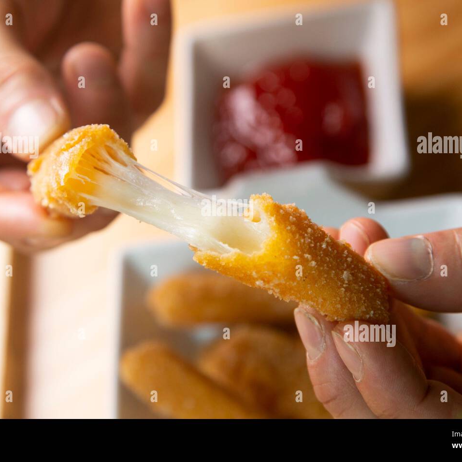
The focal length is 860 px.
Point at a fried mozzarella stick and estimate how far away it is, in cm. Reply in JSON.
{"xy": [209, 236], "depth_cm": 19.6}
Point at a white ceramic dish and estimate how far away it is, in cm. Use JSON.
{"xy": [319, 210], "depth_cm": 33.6}
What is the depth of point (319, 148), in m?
0.347
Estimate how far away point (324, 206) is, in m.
0.334
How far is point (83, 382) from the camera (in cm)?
35.9
